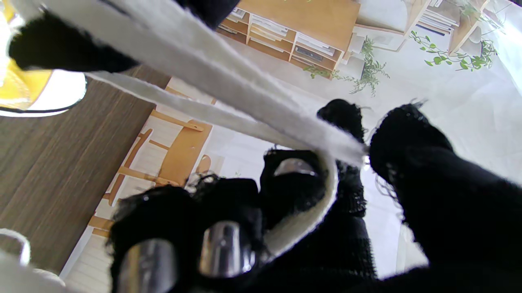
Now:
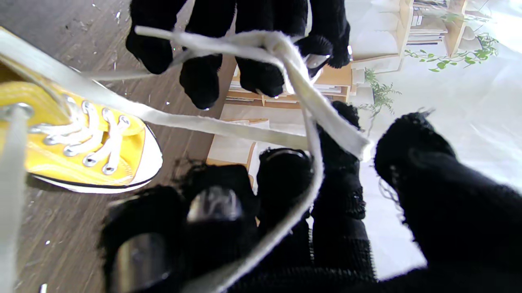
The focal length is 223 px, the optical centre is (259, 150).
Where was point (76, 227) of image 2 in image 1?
out of view
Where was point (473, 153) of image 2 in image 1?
hidden
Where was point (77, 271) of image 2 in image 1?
out of view
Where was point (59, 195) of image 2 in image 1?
out of view
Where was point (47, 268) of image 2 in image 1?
out of view
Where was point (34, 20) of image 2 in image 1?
out of view
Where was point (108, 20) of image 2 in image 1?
out of view
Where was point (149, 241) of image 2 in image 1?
on the gripper
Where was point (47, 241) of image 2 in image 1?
out of view
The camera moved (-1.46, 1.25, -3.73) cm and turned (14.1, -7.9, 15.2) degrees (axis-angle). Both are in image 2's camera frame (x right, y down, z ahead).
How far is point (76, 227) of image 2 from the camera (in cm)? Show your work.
Same point in image 1: out of view, so can't triangulate
Depth by eye: about 20.9 cm
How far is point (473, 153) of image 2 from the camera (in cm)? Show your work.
Same point in image 1: hidden, so can't triangulate
Depth by eye: about 51.5 cm
